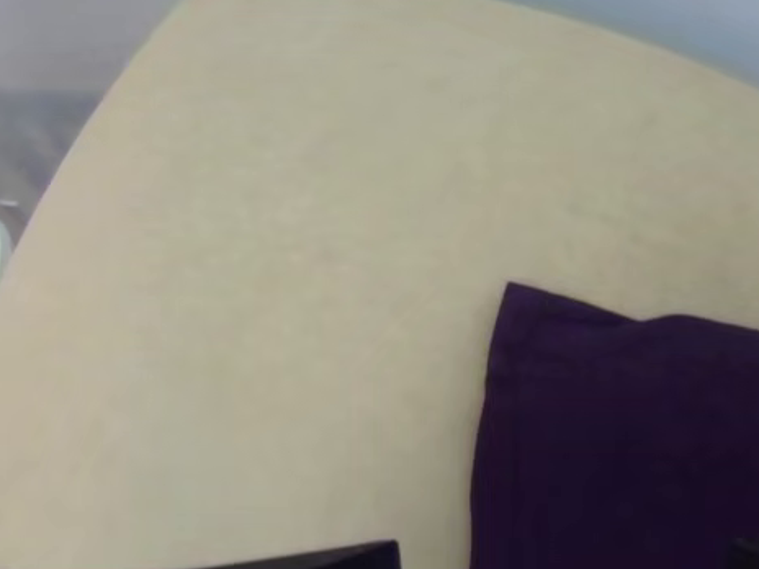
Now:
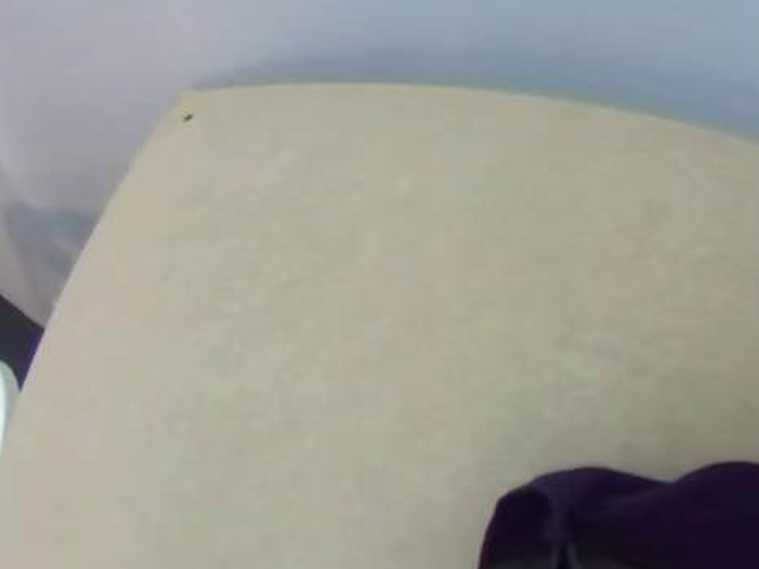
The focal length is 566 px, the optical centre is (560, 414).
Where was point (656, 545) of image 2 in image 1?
[648, 376]
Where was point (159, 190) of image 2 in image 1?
[183, 56]
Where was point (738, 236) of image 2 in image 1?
[716, 149]
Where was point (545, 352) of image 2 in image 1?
[555, 216]
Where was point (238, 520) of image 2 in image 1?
[260, 344]
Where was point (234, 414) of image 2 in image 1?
[262, 249]
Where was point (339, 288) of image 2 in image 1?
[370, 148]
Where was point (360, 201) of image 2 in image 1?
[391, 79]
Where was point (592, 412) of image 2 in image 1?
[594, 268]
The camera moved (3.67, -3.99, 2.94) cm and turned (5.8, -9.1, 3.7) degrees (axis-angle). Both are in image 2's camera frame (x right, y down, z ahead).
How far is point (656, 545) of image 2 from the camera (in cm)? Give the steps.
In image 1: (648, 376)
Lens distortion: small
Without the rotation = (648, 376) rotated by (-5.8, 9.1, -3.7) degrees = (742, 424)
Parallax in y = 424 − 545 = -121 px
Pixels from centre = 424 − 414 = 10 px
Depth = (focal length × move down − pixels from centre × move ahead) / parallax = (566 × (-3.99) − 10 × 2.94) / (-121) = (-2258.34 − 29.4) / (-121) = -2287.74 / (-121) = 18.9 cm
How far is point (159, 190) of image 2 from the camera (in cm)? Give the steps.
In image 1: (183, 56)
Lens distortion: too large to triangulate
Estimated depth ≈ 23.7 cm
